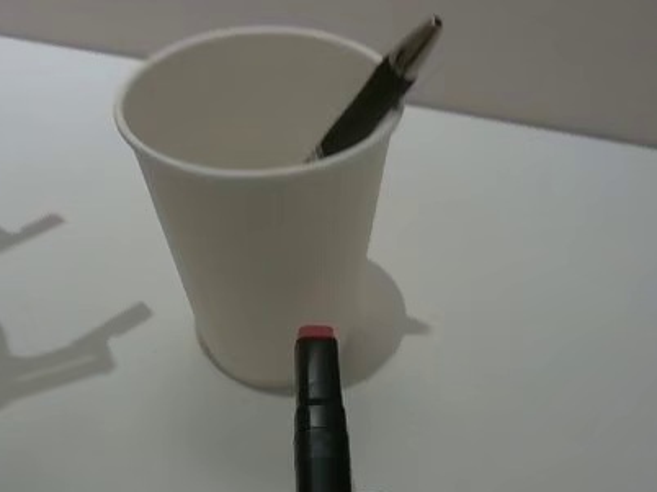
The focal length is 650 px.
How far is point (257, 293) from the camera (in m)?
0.219
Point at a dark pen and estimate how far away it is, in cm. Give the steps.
Location: (375, 90)
Endpoints: (367, 80), (400, 105)
Apparent size = √((400 - 367)² + (105 - 80)²) = 41 px
Physical size ≈ 1.2 cm
Depth = focal length × physical size / apparent size = 650 × 1.2 / 41 = 19.0 cm
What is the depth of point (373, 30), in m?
0.379
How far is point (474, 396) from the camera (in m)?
0.264
